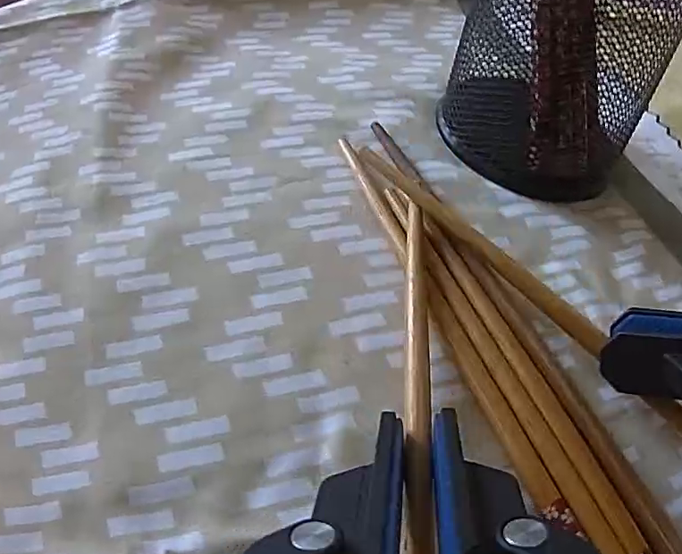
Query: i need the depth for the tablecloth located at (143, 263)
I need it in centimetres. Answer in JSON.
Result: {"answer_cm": 15.9}
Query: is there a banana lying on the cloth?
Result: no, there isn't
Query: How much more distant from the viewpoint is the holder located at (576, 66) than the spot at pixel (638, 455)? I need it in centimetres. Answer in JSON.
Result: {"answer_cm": 2.5}
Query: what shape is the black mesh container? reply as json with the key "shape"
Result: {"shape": "cylinder"}
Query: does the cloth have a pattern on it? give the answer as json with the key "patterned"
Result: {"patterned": true}
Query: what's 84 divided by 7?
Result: it's 12
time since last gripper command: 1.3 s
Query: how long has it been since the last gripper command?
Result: it's been 1.3 s since the last gripper command.
